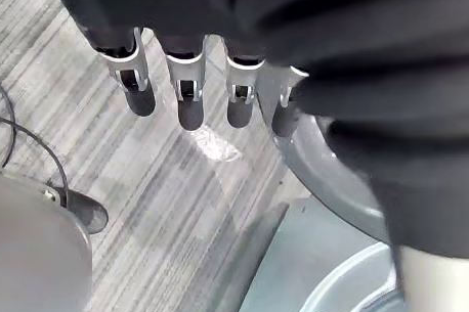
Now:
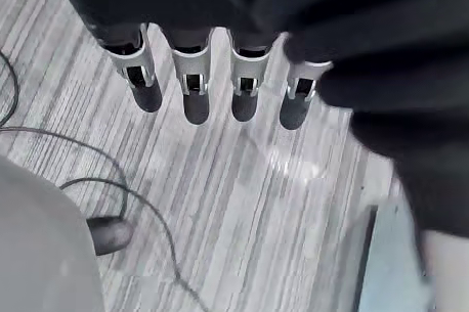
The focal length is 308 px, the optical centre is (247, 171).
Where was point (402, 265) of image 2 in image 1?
[305, 270]
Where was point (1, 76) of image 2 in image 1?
out of view
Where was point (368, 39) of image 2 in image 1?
on the gripper
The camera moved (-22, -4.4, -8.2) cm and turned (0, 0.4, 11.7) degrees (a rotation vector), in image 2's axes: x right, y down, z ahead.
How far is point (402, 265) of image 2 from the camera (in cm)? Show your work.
In image 1: (305, 270)
Lens distortion: small
Without the rotation = (305, 270) rotated by (0, -0.4, -11.7) degrees = (322, 256)
Disparity in x = 322 - 402 = -80 px
Pixels from centre = 322 - 247 = 75 px
Depth = (focal length * move right - pixels from centre * move ahead) / disparity = (308 * (-22) - 75 * (-8.2)) / (-80) = (-6776 - (-615)) / (-80) = -6161 / (-80) = 77.0 cm
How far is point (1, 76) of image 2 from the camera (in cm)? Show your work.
In image 1: out of view, so can't triangulate
Depth ≈ 53.5 cm
